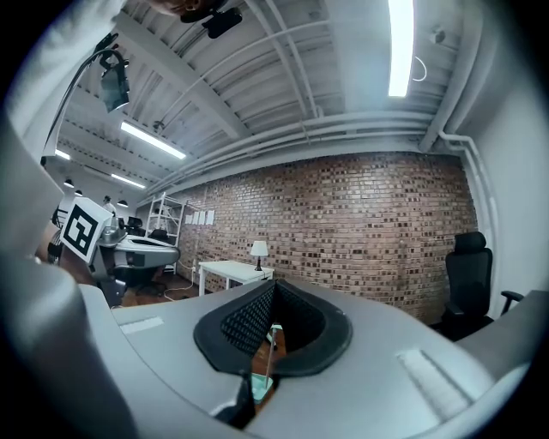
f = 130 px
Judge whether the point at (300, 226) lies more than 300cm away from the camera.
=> No.
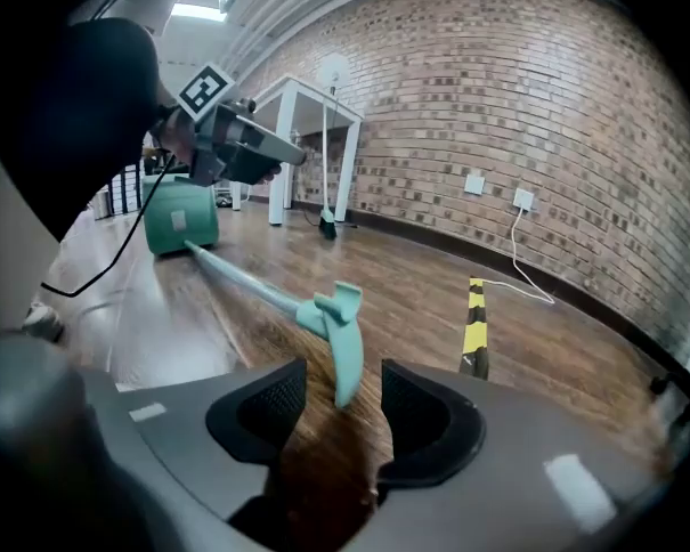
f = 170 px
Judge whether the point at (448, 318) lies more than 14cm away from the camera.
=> Yes.
